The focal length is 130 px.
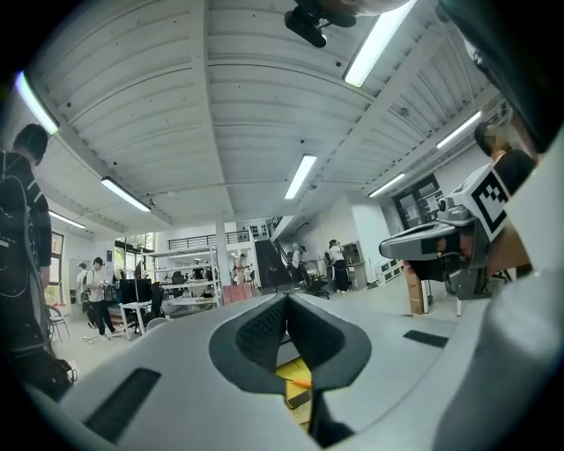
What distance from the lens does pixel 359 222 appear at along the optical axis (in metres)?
3.660

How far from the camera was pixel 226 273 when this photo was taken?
3151 millimetres

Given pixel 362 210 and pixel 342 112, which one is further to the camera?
pixel 362 210

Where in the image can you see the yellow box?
[291, 369]

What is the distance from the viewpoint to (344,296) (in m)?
3.078

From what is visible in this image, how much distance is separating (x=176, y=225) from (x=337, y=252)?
4.702 m

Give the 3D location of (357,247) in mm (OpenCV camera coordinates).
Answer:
(2055, 561, 3558)

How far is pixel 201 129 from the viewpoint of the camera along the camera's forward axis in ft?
4.256

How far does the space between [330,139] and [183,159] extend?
235.9 cm

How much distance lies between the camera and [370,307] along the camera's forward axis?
2070mm

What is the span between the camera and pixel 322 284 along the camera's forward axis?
3.505m

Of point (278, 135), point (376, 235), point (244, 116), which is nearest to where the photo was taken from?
point (244, 116)

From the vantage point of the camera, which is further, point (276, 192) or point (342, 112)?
point (276, 192)

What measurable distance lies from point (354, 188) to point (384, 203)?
5.301ft

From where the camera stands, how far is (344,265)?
11.945 ft

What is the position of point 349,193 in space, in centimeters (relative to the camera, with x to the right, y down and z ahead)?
(199.9, -107.8, 390.5)

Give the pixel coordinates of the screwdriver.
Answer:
(302, 383)

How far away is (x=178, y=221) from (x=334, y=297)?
4.832 metres

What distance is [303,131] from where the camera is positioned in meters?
1.702
